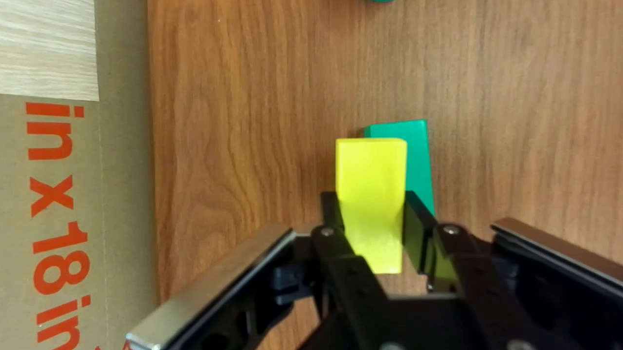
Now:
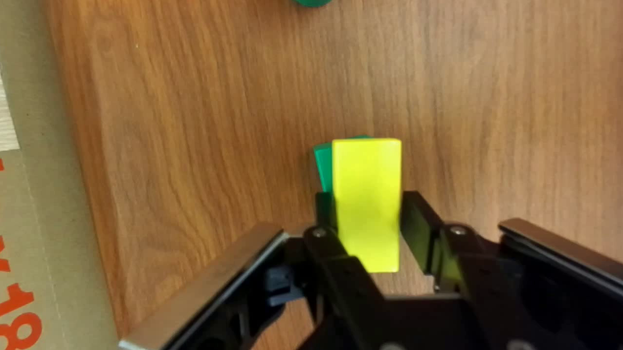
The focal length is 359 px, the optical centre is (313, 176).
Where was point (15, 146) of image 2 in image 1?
[96, 98]
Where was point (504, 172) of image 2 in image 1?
[543, 173]
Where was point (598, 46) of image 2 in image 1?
out of view
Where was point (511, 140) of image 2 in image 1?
[553, 143]
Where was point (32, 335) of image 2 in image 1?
[80, 273]
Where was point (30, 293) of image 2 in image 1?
[85, 233]
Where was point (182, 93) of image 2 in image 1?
[252, 66]
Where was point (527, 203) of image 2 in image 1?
[563, 207]
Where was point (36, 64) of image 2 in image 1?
[125, 31]
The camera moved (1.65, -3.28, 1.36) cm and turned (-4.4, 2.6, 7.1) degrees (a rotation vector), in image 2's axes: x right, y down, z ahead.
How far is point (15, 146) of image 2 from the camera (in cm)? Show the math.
Same point in image 1: (96, 98)
Lens distortion: small
Corrected for the turn = (96, 98) rotated by (4.4, -2.6, -7.1) degrees = (59, 96)
Disparity in y = 96 - 146 = -50 px
Pixels from centre = 96 - 176 = -80 px
Depth = (focal length * move down - pixels from centre * move ahead) / disparity = (359 * (-3.28) - (-80) * 1.36) / (-50) = (-1177.52 - (-108.8)) / (-50) = -1068.72 / (-50) = 21.4 cm
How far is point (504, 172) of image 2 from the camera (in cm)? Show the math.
Same point in image 1: (543, 173)
Lens distortion: small
Corrected for the turn = (543, 173) rotated by (4.4, -2.6, -7.1) degrees = (518, 119)
Disparity in y = 119 - 172 = -53 px
Pixels from centre = 119 - 176 = -57 px
Depth = (focal length * move down - pixels from centre * move ahead) / disparity = (359 * (-3.28) - (-57) * 1.36) / (-53) = (-1177.52 - (-77.52)) / (-53) = -1100 / (-53) = 20.8 cm
